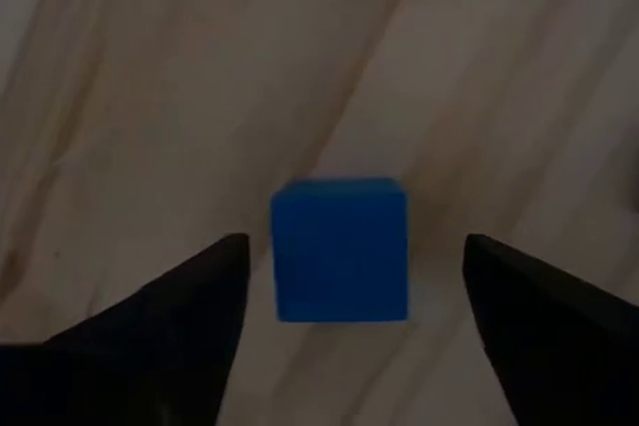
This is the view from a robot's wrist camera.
Measured at the fingertips, my distance to the blue block at pixel column 338, row 217 is 2.1 cm.
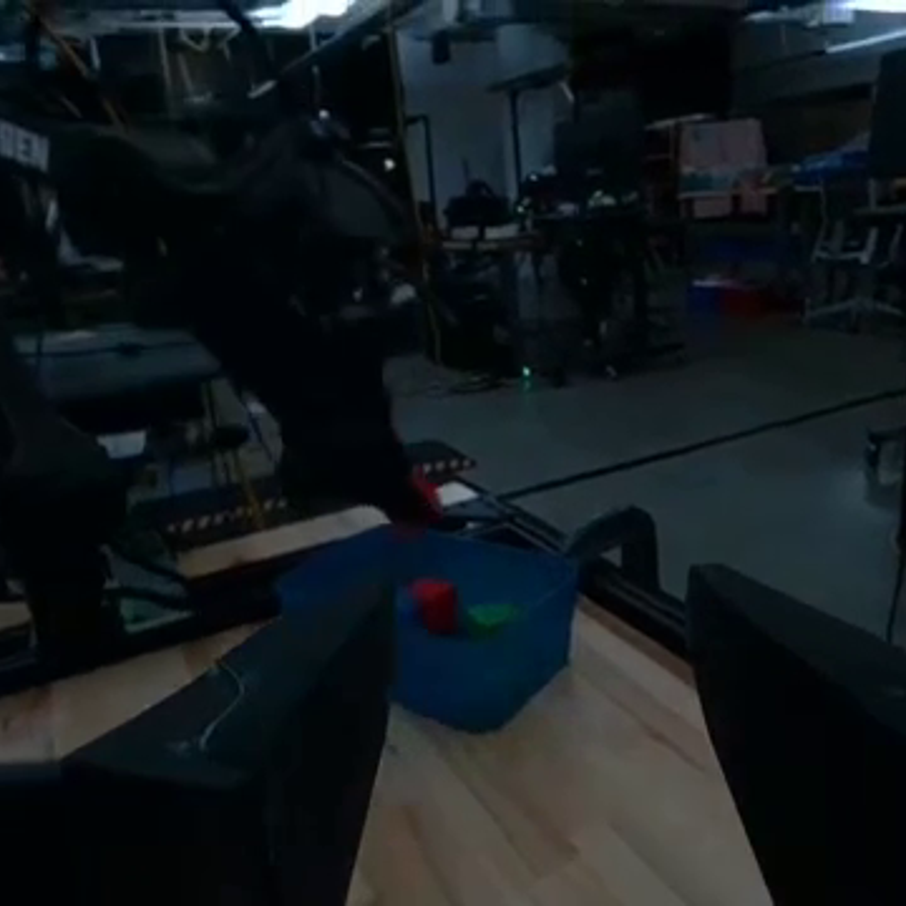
Measured at the fingertips, my distance to the blue bin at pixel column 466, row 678 is 39.3 cm.
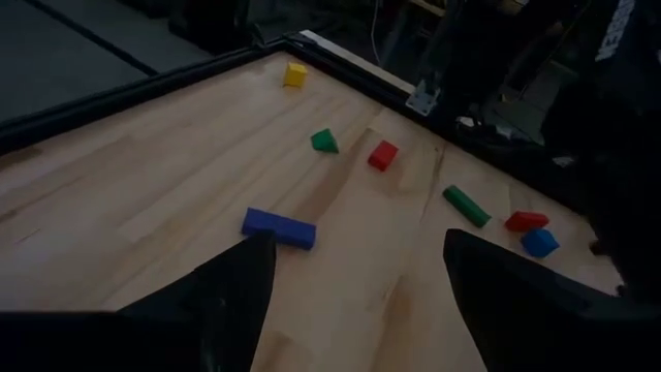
Measured at the fingertips, my distance to the green bar at pixel column 458, row 197 is 43.5 cm.
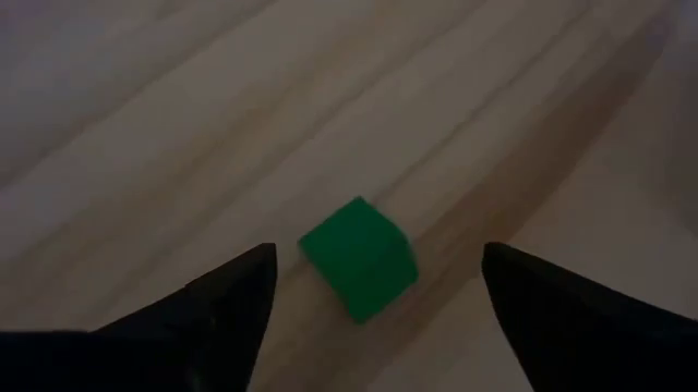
Measured at the fingertips, my distance to the small green block is 2.5 cm.
